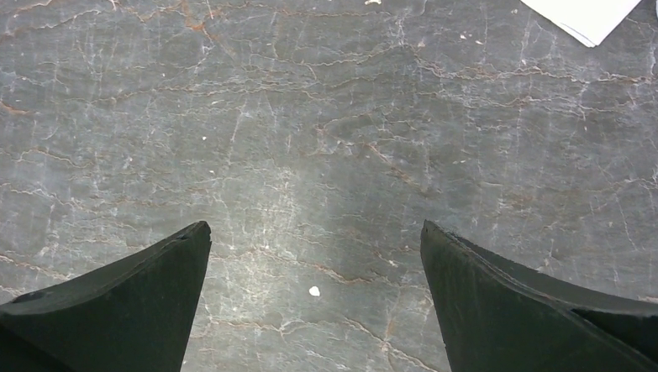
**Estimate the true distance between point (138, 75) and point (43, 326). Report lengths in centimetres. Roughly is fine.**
27

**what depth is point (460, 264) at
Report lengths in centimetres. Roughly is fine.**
11

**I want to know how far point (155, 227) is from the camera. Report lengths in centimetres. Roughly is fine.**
27

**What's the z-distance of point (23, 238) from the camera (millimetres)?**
288

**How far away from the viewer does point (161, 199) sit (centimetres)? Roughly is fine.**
27

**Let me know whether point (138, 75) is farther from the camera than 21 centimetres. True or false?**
true

